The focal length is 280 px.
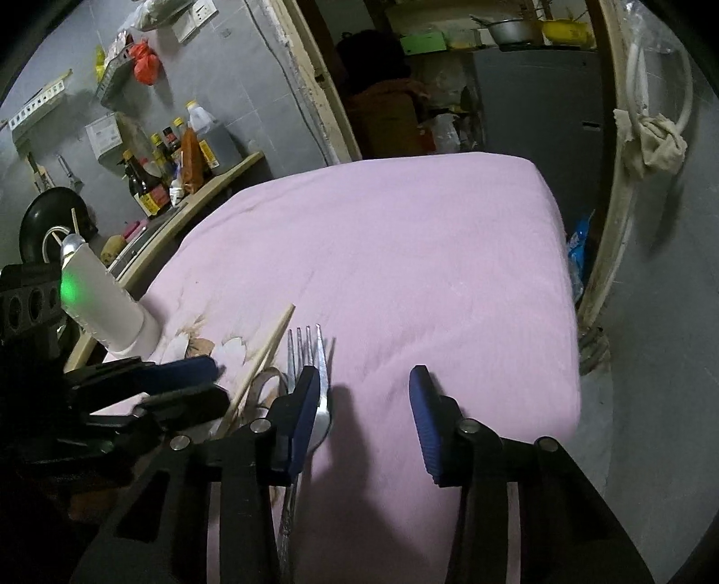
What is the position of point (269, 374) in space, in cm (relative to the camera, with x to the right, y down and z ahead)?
(-5.3, 4.1, 15.0)

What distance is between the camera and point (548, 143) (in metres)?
0.647

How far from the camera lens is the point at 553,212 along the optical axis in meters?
0.177

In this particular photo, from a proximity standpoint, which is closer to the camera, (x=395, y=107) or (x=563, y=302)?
(x=563, y=302)

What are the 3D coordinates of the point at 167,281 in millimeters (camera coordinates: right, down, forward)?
(-245, -27, 285)

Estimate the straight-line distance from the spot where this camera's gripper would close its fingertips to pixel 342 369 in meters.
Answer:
0.016

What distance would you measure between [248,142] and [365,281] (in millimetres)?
725

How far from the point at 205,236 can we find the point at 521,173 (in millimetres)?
367

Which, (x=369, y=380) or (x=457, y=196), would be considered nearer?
(x=369, y=380)

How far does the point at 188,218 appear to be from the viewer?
1.660ft

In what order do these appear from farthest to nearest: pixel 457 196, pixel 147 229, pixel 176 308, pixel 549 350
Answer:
pixel 147 229 → pixel 176 308 → pixel 457 196 → pixel 549 350

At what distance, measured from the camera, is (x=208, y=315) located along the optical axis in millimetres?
210

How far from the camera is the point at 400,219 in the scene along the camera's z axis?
0.681 ft

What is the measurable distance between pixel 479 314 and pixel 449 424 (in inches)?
2.84

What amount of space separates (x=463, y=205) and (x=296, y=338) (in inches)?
6.21

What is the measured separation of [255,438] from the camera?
2.81 inches

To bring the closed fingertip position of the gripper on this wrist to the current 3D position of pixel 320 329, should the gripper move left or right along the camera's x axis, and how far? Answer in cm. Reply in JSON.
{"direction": "left", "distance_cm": 2.5}

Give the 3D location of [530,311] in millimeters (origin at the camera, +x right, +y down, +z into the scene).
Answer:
(89, 5, 126)

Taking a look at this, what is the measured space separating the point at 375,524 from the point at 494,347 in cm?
9.7

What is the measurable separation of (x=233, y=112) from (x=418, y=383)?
2.691ft

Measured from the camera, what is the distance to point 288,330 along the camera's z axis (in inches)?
6.66

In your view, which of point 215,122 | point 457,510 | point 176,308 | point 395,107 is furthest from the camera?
point 395,107

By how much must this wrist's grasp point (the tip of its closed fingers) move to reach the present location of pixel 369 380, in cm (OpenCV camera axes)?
(0.3, 0.1, 0.2)

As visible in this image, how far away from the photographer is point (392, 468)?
3.91 inches

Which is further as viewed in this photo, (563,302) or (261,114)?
(261,114)

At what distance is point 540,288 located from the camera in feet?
0.434

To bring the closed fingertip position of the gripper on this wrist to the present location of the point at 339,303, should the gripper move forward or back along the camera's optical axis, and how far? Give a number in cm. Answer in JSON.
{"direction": "forward", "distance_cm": 4.1}
